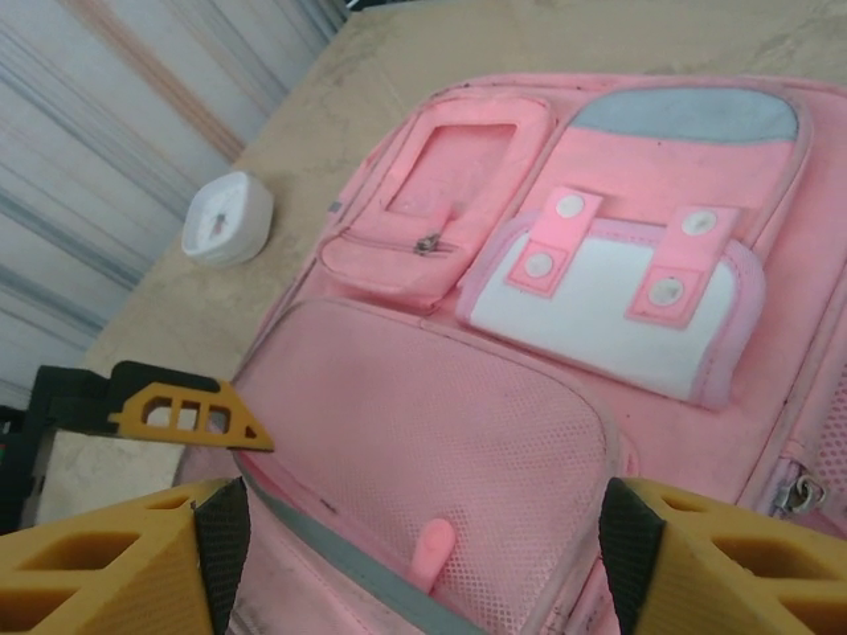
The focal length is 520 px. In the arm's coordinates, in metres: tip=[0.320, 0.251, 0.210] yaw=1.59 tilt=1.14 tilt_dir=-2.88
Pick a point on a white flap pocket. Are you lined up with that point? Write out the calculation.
White flap pocket: at (609, 296)
Where the gripper would land if lowered straight down: (561, 578)
Offset right in the image ≈ 0.033 m
Offset up in the image ≈ 0.104 m
Image right, in the arm's axes = (cos(yaw), sin(yaw)) = (cos(1.59), sin(1.59)) = (-0.019, 1.000)
Image up, in the arm's axes = (-sin(yaw), cos(yaw)) = (-1.000, -0.019)
Move = offset right · image right + offset up · image up = 0.033 · (-0.019, 1.000) + 0.104 · (-1.000, -0.019) = (-0.105, 0.031) m
Target = tip + move = (0.320, 0.251) + (-0.105, 0.031) = (0.215, 0.282) m
Length of the move = √((-0.105)² + 0.031²) = 0.109 m
Lined up (within 0.02 m)? 0.109 ≥ 0.02, so no
